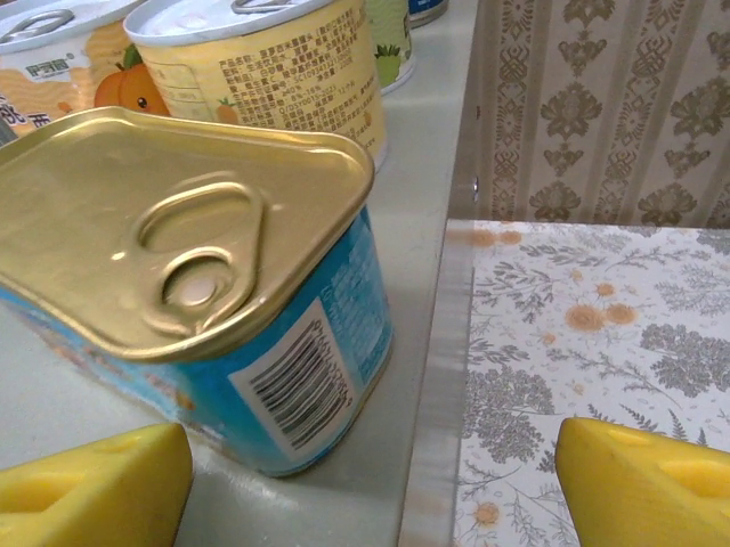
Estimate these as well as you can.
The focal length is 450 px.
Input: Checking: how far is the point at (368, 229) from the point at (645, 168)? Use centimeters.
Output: 61.1 cm
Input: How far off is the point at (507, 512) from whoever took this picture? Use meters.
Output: 0.391 m
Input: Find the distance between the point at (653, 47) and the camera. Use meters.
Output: 0.469 m
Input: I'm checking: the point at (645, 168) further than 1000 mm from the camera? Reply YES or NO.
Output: NO
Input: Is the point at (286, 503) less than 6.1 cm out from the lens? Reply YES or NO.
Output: NO
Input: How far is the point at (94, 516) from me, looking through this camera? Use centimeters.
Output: 6.3 cm
